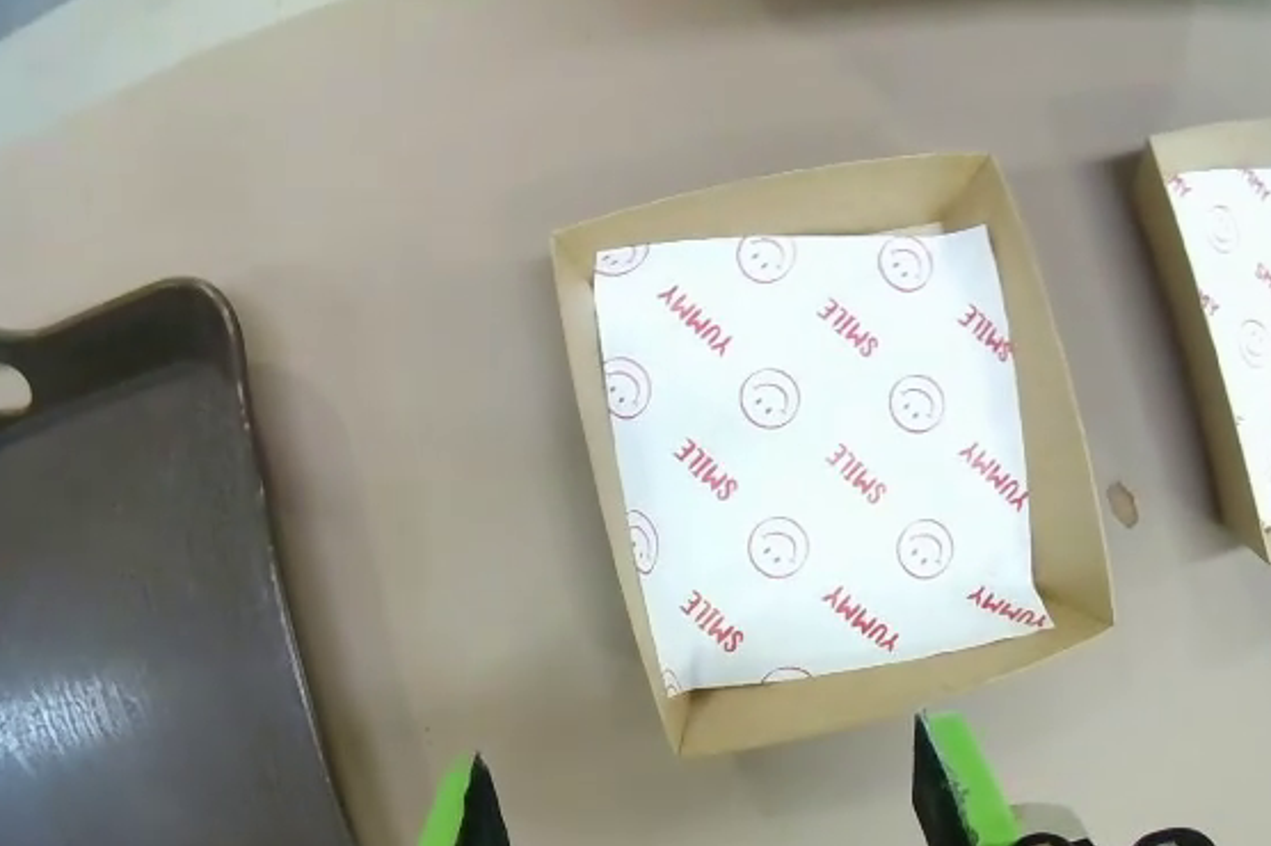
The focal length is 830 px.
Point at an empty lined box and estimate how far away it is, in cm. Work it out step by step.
Location: (826, 447)
Edge pixels: (774, 177), (900, 713)
Apparent size = √((900 - 774)² + (713 - 177)²) = 551 px
Physical size ≈ 15.4 cm
Distance from the camera = focal length · physical size / apparent size = 830 · 15.4 / 551 = 23.2 cm
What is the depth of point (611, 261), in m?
0.235
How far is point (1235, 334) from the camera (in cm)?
24.4
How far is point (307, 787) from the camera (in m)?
0.227
